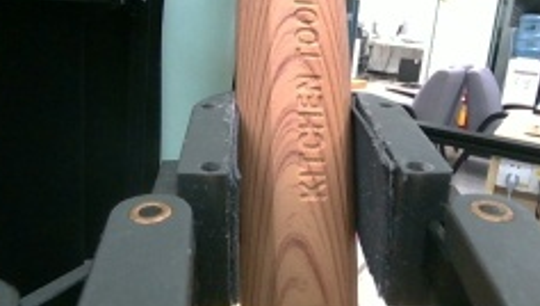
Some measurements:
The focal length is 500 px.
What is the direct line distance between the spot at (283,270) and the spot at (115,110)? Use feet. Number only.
4.8

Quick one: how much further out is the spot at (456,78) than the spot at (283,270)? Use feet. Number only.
10.1

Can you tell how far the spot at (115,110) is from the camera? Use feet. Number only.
4.8

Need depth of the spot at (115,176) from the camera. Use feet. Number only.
5.0

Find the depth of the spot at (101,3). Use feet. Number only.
4.3

